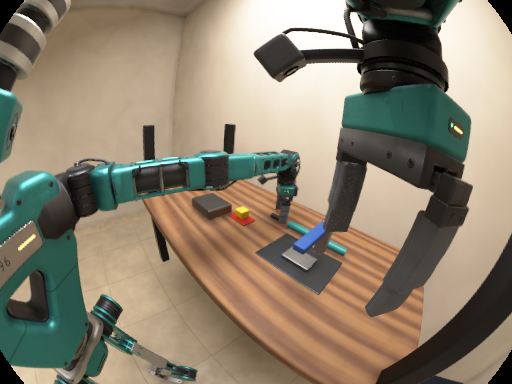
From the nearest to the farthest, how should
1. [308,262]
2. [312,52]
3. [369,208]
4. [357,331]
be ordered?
[312,52] → [357,331] → [308,262] → [369,208]

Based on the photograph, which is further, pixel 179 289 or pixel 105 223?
pixel 105 223

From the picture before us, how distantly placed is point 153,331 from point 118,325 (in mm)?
272

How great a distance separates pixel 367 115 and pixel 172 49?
255.9 cm

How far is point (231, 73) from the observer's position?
113.5cm

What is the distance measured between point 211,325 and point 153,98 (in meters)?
2.355

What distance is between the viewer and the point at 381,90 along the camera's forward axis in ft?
0.247

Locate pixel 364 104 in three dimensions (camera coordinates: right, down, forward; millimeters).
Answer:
(74, -59, 98)

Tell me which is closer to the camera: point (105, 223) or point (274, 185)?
point (274, 185)

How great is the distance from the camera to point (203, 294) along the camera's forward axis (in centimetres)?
117.9

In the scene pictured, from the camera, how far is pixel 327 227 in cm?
17.6

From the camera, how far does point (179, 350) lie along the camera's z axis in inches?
28.48

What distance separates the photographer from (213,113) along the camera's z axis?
4.520 feet

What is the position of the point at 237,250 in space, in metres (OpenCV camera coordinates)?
(-0.054, 0.171, 0.510)

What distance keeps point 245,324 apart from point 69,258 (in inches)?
13.80

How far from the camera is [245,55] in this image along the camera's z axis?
1004 mm

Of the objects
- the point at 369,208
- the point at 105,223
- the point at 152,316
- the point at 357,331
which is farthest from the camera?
the point at 105,223

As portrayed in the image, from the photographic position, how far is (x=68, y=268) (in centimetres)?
16.5

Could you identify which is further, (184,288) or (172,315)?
(184,288)

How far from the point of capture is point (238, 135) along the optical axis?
1.219 meters

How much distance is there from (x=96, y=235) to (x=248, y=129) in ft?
6.683

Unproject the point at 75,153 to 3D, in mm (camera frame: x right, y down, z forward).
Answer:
(-1990, -425, 1255)

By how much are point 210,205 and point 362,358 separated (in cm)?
65.6
